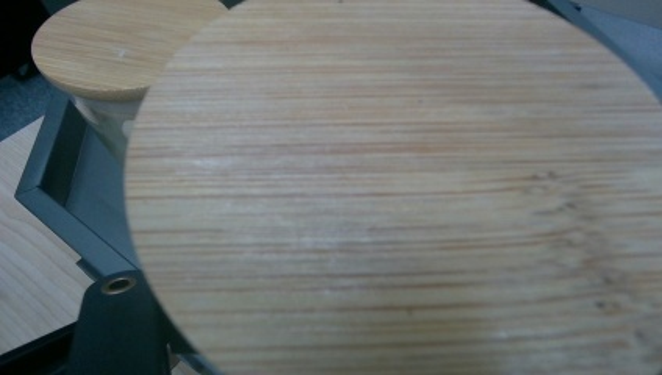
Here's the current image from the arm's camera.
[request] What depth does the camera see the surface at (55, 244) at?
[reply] The image puts the surface at (55, 244) at a depth of 28.4 cm.
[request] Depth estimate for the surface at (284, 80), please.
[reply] The camera sees the surface at (284, 80) at a depth of 6.1 cm.
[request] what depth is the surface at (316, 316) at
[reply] Relative to the camera, the surface at (316, 316) sits at a depth of 4.6 cm.
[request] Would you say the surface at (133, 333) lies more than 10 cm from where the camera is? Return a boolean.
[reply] False
